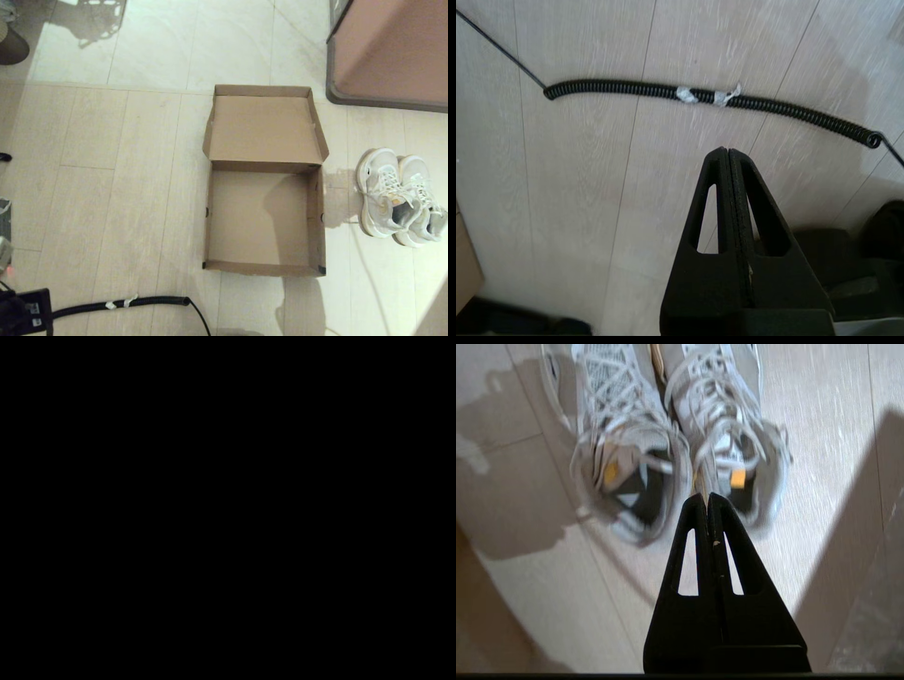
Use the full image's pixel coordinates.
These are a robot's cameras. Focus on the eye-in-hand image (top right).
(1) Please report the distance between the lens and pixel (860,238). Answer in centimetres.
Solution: It's roughly 58.0 centimetres from the lens.
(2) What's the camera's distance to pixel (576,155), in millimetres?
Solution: Roughly 617 millimetres.
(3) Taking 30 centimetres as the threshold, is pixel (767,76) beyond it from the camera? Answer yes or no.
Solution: yes
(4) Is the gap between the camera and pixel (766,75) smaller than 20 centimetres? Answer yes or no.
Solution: no
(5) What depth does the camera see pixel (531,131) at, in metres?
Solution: Looks like 0.607 metres.
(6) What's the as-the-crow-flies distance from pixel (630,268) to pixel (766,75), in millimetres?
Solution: I get 565 millimetres.
